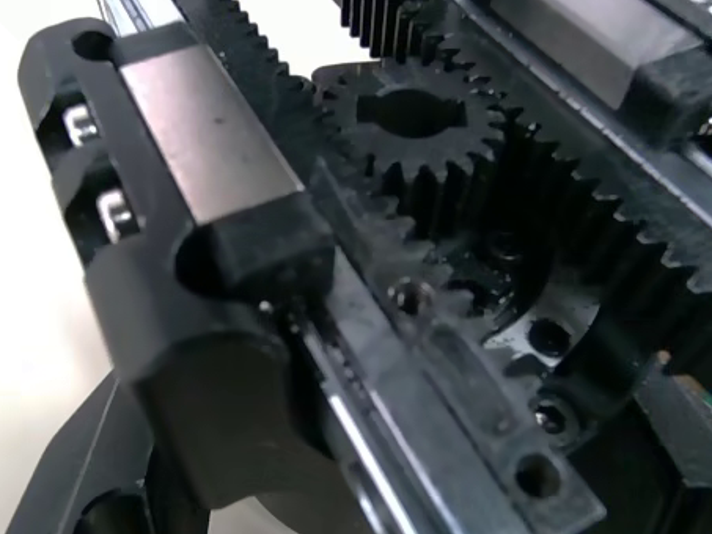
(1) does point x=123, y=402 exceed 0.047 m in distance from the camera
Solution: yes
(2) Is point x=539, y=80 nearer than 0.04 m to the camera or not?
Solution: no
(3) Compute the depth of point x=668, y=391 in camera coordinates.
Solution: About 0.069 m from the camera.
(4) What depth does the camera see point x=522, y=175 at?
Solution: The depth is 0.064 m.
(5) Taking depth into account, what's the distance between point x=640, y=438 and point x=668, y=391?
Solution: Best guess: 0.006 m.
